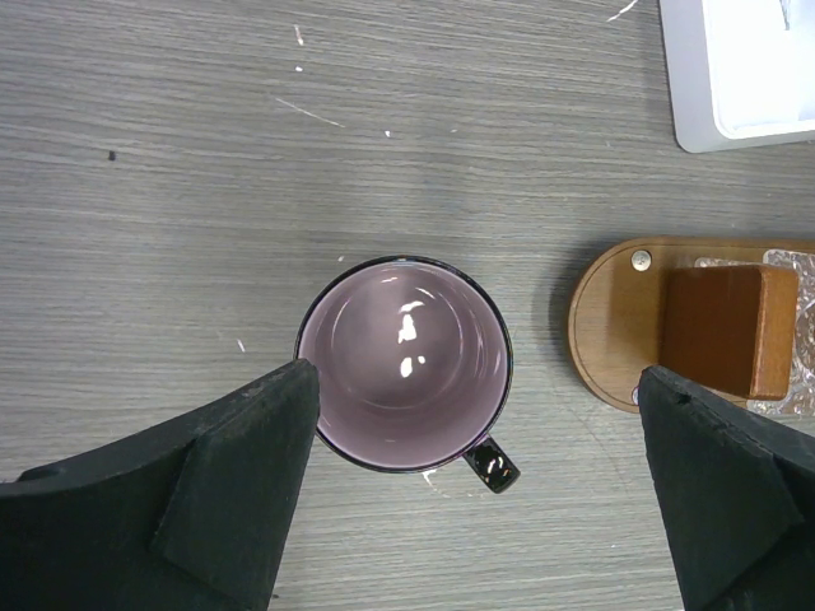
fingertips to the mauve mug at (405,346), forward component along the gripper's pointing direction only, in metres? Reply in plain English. The forward distance from the fingertips along the gripper's pointing direction to the mauve mug at (405,346) is 0.087 metres.
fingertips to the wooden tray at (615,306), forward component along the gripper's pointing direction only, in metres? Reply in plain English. The forward distance from the fingertips along the gripper's pointing direction to the wooden tray at (615,306) is 0.114 metres.
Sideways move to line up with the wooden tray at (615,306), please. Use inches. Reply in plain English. Measured sideways from the fingers, the position of the wooden tray at (615,306) is 2.9 inches right.
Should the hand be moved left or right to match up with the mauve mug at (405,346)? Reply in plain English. Relative to my fingers, the mauve mug at (405,346) is on my left.
